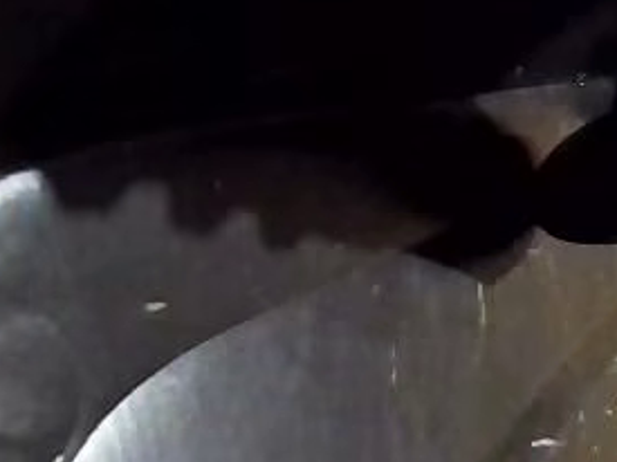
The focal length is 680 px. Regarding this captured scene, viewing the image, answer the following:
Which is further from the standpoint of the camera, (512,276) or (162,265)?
(512,276)

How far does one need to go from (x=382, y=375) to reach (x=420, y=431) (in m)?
0.011

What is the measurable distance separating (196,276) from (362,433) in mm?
32

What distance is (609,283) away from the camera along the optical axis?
13.6cm

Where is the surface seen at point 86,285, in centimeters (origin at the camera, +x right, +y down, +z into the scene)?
(-2.7, 0.7, 8.5)

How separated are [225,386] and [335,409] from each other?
0.054ft

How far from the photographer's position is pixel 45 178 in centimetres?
8.8

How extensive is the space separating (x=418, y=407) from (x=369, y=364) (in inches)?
0.44

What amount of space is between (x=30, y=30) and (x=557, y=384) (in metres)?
0.100

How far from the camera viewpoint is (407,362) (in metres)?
0.102

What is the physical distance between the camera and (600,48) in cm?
8.8

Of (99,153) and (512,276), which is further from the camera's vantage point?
(512,276)

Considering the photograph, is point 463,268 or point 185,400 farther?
point 463,268

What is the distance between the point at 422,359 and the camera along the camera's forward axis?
104 mm

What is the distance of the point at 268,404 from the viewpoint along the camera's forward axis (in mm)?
90

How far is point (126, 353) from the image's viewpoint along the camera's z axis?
0.279 feet

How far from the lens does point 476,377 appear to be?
11.0 cm

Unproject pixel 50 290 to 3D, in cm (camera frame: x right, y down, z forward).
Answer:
(-3.0, 0.7, 8.4)

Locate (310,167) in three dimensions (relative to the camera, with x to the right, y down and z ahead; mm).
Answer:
(1, -9, 103)

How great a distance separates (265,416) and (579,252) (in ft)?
0.253

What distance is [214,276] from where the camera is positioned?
9.2 cm
